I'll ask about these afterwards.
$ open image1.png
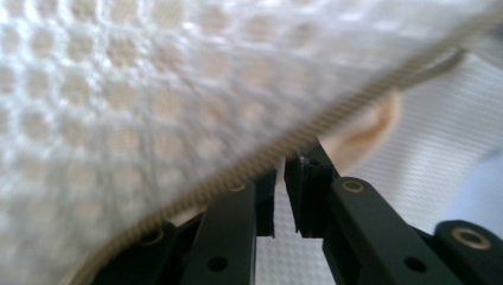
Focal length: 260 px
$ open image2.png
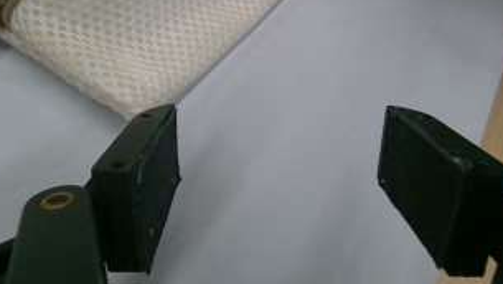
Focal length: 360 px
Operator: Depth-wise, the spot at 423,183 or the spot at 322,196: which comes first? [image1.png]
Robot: It's the spot at 322,196.
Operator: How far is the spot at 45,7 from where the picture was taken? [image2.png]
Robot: Estimated at 12.4 centimetres.
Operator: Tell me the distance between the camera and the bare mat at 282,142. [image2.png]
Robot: 15.8 centimetres.
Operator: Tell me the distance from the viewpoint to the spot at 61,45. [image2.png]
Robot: About 12.5 centimetres.
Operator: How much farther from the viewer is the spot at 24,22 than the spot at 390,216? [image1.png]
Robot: Approximately 7.2 centimetres.
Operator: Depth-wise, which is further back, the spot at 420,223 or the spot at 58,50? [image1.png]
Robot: The spot at 420,223, it's more distant.
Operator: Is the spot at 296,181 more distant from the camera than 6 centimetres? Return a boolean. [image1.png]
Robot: true
